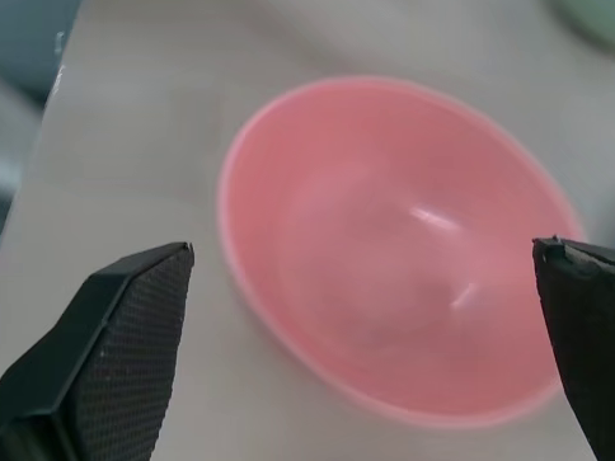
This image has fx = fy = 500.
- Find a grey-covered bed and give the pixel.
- I can't answer that: there isn't a grey-covered bed in the photo.
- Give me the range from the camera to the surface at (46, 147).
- Approximately 20.6 cm.
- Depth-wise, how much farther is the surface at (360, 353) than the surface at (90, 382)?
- Roughly 13.3 cm.
